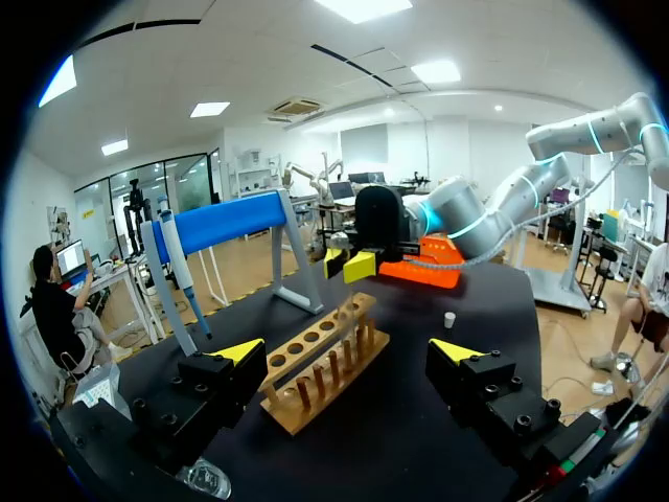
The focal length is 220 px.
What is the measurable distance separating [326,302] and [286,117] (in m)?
4.919

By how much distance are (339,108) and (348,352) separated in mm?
4769

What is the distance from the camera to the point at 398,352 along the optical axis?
0.355 m

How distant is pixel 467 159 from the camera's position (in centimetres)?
400.5

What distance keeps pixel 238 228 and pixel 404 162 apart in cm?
550.1

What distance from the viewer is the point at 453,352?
0.276ft

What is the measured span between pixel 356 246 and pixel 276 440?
0.297 metres

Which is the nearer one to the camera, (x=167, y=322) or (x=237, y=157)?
(x=167, y=322)

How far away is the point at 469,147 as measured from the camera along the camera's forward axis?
388.2 centimetres

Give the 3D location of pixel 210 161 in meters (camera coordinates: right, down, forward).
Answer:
(-3.545, -2.641, 4.633)

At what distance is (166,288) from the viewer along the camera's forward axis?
0.253m

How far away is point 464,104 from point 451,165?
1.593 m

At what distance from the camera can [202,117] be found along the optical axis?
2787 mm

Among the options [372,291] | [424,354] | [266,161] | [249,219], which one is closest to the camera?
[424,354]

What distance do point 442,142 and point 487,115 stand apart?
1321mm

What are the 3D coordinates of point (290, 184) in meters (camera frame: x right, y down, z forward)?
(-0.786, -1.100, 2.965)

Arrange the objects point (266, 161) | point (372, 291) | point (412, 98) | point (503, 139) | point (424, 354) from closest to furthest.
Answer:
point (424, 354), point (372, 291), point (412, 98), point (503, 139), point (266, 161)

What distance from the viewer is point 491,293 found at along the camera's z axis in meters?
0.493

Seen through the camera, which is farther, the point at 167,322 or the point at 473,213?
the point at 167,322

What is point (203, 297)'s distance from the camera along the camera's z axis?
6.986 ft

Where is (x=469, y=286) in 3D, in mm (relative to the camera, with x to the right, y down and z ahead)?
(343, 67, 542)

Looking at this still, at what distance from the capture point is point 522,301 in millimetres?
433

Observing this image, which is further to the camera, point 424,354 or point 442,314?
point 442,314
